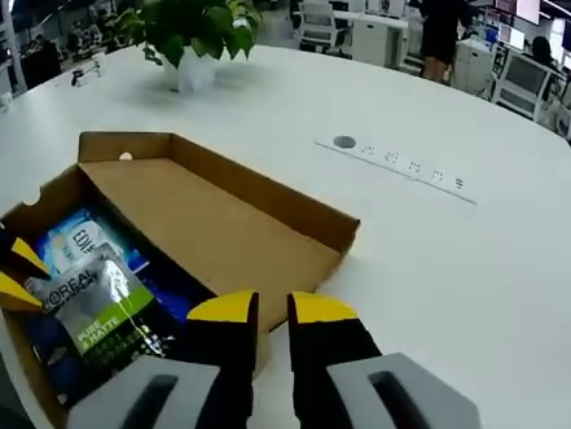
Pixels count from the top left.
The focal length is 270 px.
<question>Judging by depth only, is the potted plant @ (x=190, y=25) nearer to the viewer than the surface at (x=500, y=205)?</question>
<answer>no</answer>
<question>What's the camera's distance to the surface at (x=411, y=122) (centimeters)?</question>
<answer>I'd say 51.9 centimeters.</answer>
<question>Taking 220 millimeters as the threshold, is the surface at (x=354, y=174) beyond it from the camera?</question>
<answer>yes</answer>
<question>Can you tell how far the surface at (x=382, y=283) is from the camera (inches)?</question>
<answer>The depth is 10.5 inches.</answer>
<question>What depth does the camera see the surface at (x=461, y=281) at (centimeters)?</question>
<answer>Roughly 25.9 centimeters.</answer>
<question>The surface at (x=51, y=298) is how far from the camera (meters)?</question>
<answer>It's 0.159 meters away.</answer>
